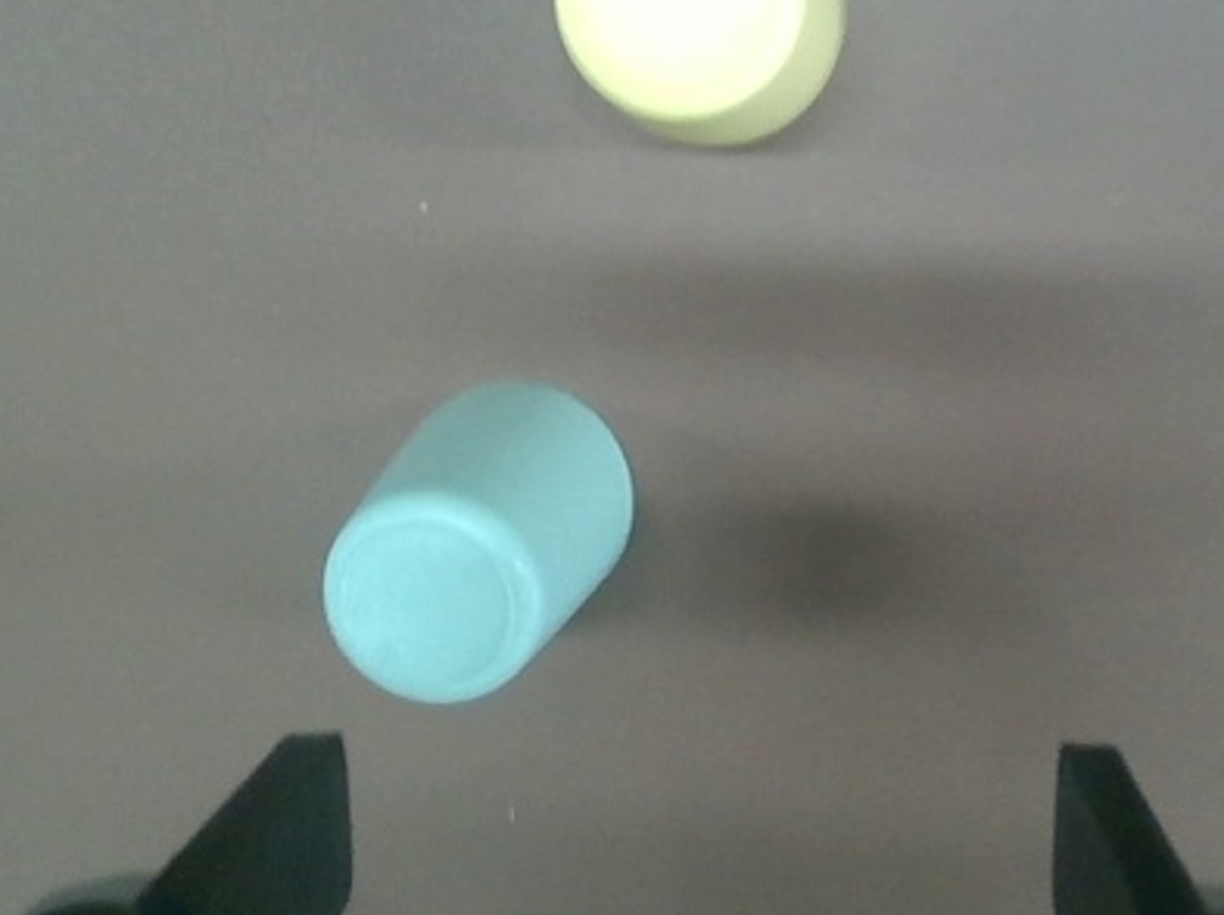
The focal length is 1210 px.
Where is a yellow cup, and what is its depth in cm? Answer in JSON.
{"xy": [696, 4], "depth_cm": 26.9}
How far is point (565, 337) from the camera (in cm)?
36.9
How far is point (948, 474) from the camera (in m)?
0.373
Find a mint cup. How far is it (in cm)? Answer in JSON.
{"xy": [481, 533], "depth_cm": 29.5}
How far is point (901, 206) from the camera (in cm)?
35.7
